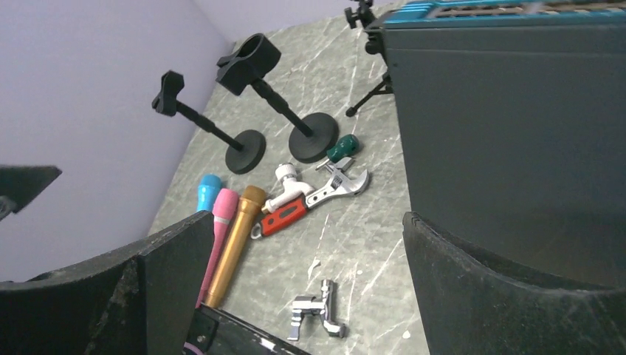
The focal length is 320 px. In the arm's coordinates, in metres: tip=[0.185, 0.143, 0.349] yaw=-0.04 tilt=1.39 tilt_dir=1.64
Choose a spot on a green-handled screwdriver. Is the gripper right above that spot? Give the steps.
Green-handled screwdriver: at (346, 147)
Going straight down, the gripper lands at: (453, 299)
Error right in the picture ≈ -0.127 m
Error up in the picture ≈ 0.255 m
Picture right, in the arm's axes = (cos(yaw), sin(yaw)) = (cos(-0.04), sin(-0.04)) = (0.999, -0.040)
Picture up, in the arm's axes = (-sin(yaw), cos(yaw)) = (0.040, 0.999)
Move = error right * picture right + error up * picture up = -0.127 * (0.999, -0.040) + 0.255 * (0.040, 0.999) = (-0.117, 0.260) m
Target = tip + move = (0.185, 0.143) + (-0.117, 0.260) = (0.068, 0.403) m
Length of the move = sqrt((-0.117)^2 + 0.260^2) = 0.285 m
Lined up (within 0.02 m)? 0.285 >= 0.02, so no
